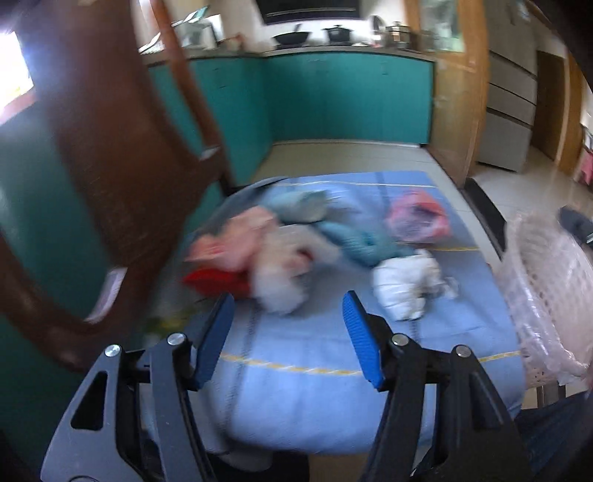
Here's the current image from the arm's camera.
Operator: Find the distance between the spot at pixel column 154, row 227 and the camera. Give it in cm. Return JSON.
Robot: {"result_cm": 21.3}
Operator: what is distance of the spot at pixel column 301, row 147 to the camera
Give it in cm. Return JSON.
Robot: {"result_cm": 166.6}
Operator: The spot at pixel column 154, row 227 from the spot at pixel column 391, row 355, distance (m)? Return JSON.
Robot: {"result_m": 0.237}
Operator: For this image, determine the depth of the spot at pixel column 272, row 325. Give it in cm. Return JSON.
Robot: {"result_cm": 22.2}
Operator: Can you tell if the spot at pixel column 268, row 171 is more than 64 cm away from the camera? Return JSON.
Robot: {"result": true}
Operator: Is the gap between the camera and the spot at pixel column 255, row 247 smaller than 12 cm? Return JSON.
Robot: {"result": false}
